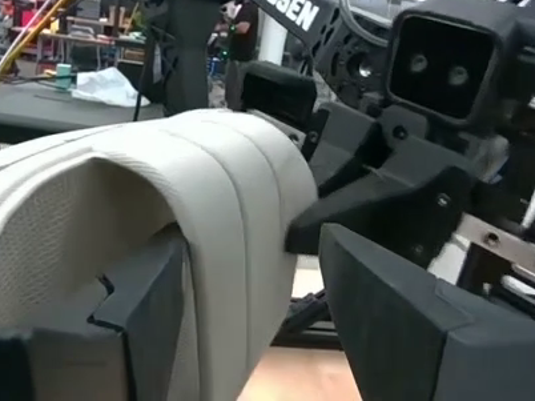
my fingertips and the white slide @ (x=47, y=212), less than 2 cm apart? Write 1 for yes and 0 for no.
0
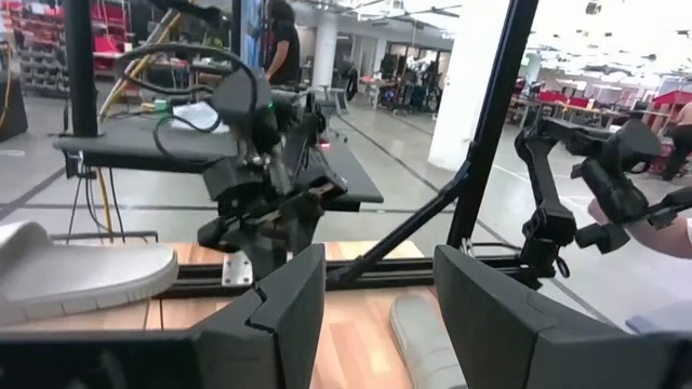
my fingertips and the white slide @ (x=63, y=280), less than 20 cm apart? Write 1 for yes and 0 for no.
0
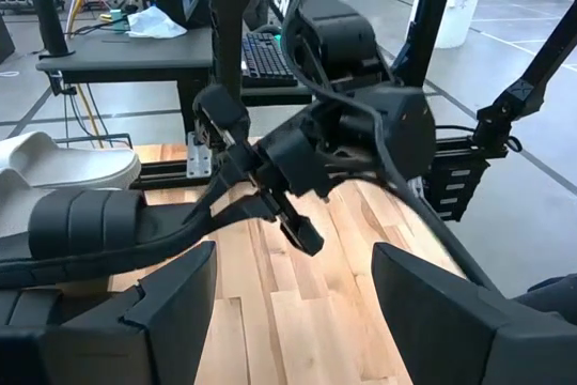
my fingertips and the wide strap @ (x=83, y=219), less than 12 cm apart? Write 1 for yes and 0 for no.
0
